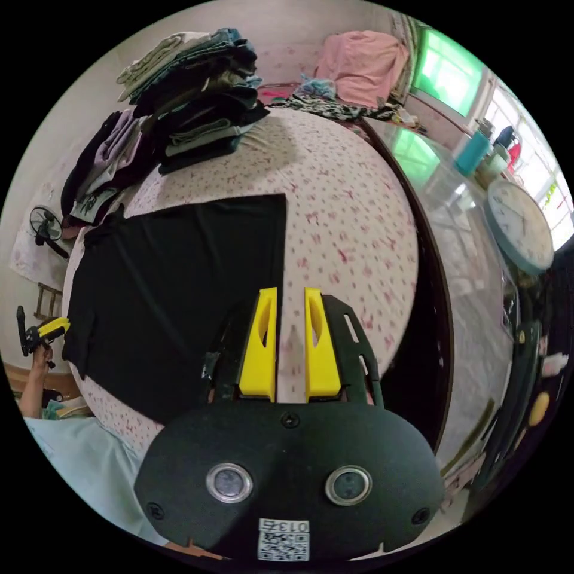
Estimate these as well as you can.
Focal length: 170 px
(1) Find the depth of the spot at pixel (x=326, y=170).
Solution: 0.304 m
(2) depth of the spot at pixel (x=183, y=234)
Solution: 0.275 m
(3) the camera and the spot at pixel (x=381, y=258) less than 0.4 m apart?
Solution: Yes
